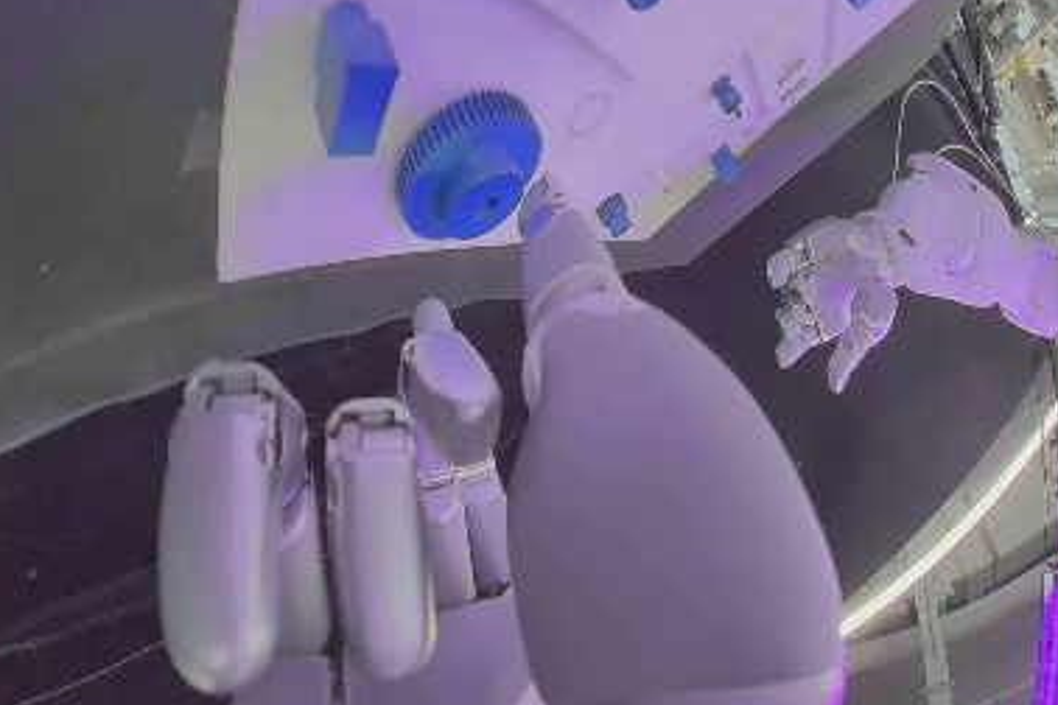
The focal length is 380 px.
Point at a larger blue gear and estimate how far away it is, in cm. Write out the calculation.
Position in the image: (468, 163)
Edge pixels: (410, 228), (528, 109)
Span in pixels = √((528 - 410)² + (228 - 109)²) = 168 px
True span ≈ 5.8 cm
Distance from the camera = focal length · true span / span in pixels = 380 · 5.8 / 168 = 13.1 cm
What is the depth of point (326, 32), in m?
0.066
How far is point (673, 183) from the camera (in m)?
0.300
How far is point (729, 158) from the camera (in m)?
0.277
